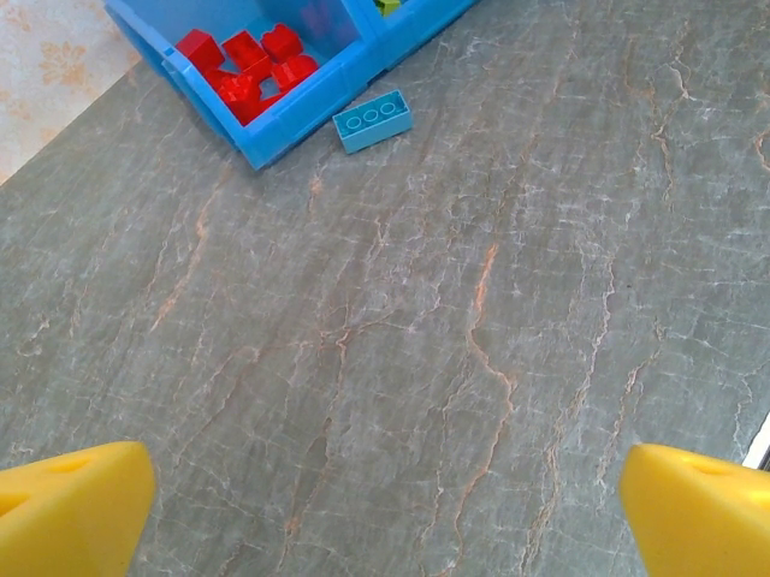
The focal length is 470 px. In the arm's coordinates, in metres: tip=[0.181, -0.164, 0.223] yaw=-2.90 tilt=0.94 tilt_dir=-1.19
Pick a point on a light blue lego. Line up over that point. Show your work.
Light blue lego: pixel (383, 117)
Spot straight below the gripper: (460, 507)
Gap right in the picture ≈ -0.041 m
Gap up in the picture ≈ 0.314 m
Picture right, in the arm's axes = (cos(yaw), sin(yaw)) = (cos(-2.90), sin(-2.90)) = (-0.971, -0.239)
Picture up, in the arm's axes = (-sin(yaw), cos(yaw)) = (0.239, -0.971)
Move = gap right × picture right + gap up × picture up = -0.041 × (-0.971, -0.239) + 0.314 × (0.239, -0.971) = (0.115, -0.295) m
Target = tip + move = (0.181, -0.164) + (0.115, -0.295) = (0.296, -0.459) m
Length of the move = √(0.115² + (-0.295)²) = 0.317 m
Lined up before moving (within 0.02 m)? 0.317 ≥ 0.02, so no
